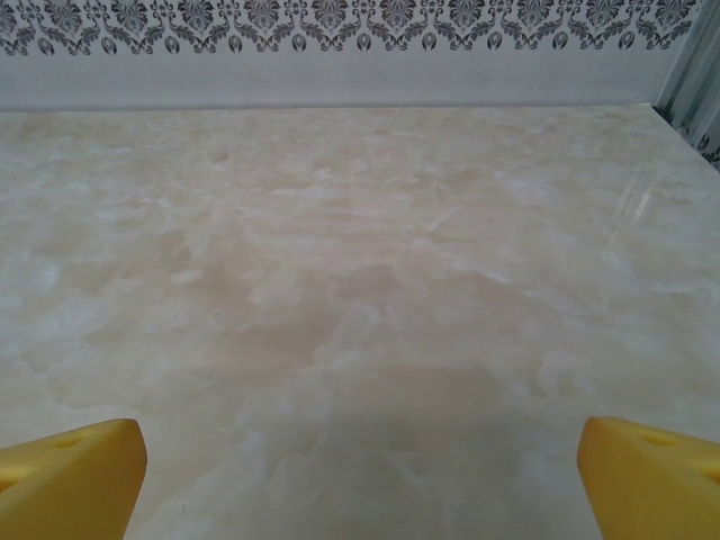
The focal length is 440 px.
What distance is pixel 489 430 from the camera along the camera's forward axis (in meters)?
0.18

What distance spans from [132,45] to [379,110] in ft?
0.79

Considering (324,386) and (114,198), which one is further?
(114,198)

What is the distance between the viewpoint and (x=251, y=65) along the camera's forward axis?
0.42m

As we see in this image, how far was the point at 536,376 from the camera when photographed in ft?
0.67

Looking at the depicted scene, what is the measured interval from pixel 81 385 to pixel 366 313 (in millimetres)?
139

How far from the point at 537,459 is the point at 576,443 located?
0.02 m

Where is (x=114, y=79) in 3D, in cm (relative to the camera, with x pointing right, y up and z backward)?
(-24.0, 19.1, -42.8)

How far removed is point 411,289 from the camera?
24.2 centimetres

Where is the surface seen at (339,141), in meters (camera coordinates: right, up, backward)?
(-0.017, 0.108, -0.358)

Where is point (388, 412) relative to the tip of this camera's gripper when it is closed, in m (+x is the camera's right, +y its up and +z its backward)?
(0.012, -0.024, -0.098)

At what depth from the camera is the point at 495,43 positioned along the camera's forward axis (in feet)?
1.32

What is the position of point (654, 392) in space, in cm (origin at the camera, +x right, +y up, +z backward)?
(13.1, -5.2, -19.6)

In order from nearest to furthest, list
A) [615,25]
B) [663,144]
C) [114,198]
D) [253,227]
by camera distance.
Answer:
[253,227]
[114,198]
[663,144]
[615,25]

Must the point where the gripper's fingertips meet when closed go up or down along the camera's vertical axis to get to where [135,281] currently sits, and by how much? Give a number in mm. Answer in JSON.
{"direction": "up", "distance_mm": 31}

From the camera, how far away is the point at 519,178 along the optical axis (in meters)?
0.32

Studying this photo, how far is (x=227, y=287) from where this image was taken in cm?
24.6

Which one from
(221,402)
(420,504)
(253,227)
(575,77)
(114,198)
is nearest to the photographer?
(420,504)

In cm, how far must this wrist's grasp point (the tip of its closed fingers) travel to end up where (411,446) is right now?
9.6

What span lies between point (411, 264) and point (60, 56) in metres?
0.41

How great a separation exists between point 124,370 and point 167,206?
0.13 m

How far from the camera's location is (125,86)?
17.01 inches

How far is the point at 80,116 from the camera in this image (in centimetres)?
39.8

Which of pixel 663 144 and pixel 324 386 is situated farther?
pixel 663 144

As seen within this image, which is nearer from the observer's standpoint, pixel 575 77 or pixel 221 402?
pixel 221 402

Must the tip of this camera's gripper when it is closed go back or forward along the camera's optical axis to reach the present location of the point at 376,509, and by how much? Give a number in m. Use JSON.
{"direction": "forward", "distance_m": 0.071}

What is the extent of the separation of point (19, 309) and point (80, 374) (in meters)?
0.07
